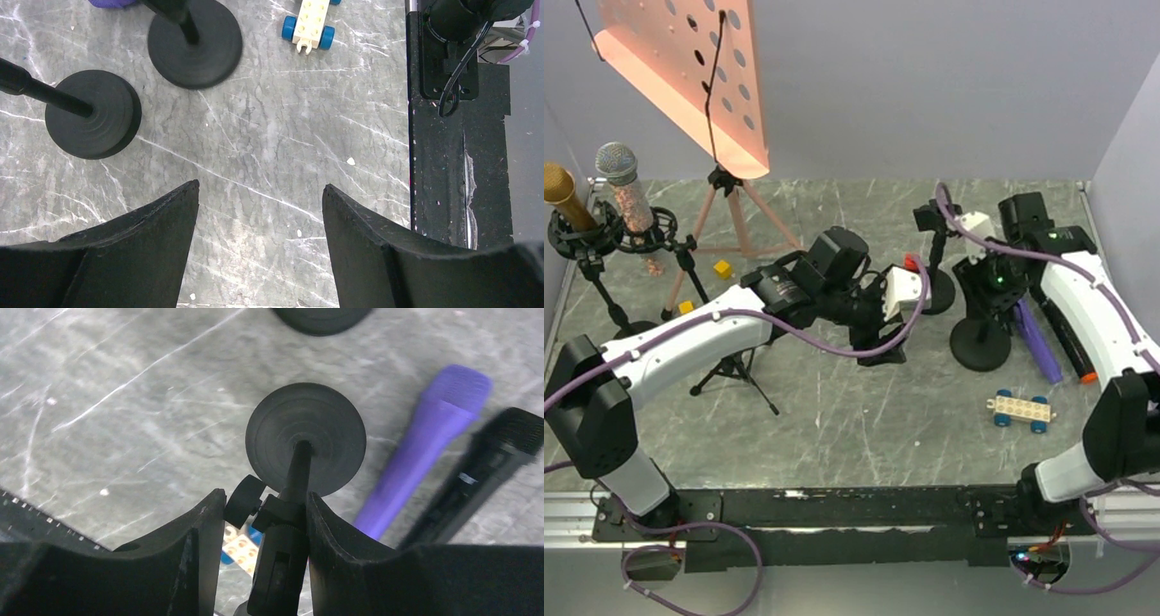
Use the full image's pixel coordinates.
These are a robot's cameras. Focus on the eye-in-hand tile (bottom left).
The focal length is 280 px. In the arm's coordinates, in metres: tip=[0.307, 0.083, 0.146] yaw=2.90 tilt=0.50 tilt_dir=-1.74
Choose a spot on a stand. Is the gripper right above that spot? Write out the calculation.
Stand: pixel (306, 436)
Where the gripper would land: (266, 495)
Gap right in the picture ≈ 0.028 m
Gap up in the picture ≈ -0.003 m
Picture right, in the arm's axes = (cos(yaw), sin(yaw)) = (cos(2.90), sin(2.90)) = (-0.971, 0.239)
Picture up, in the arm's axes = (-sin(yaw), cos(yaw)) = (-0.239, -0.971)
Move = gap right × picture right + gap up × picture up = 0.028 × (-0.971, 0.239) + (-0.003) × (-0.239, -0.971) = (-0.026, 0.010) m
Target = tip + move = (0.307, 0.083) + (-0.026, 0.010) = (0.281, 0.093) m
Length of the move = √((-0.026)² + 0.010²) = 0.028 m
Lined up (within 0.02 m)? 0.028 ≥ 0.02, so no
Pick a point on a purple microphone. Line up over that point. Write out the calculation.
Purple microphone: pixel (417, 456)
Where the gripper would land: (266, 495)
Gap right in the picture ≈ 0.129 m
Gap up in the picture ≈ -0.017 m, ignoring height (the point only appears above the landing spot because of the viewpoint)
Picture right, in the arm's axes = (cos(yaw), sin(yaw)) = (cos(2.90), sin(2.90)) = (-0.971, 0.239)
Picture up, in the arm's axes = (-sin(yaw), cos(yaw)) = (-0.239, -0.971)
Move = gap right × picture right + gap up × picture up = 0.129 × (-0.971, 0.239) + (-0.017) × (-0.239, -0.971) = (-0.121, 0.047) m
Target = tip + move = (0.307, 0.083) + (-0.121, 0.047) = (0.186, 0.130) m
Length of the move = √((-0.121)² + 0.047²) = 0.130 m
Lined up already (within 0.02 m)? 0.130 ≥ 0.02, so no
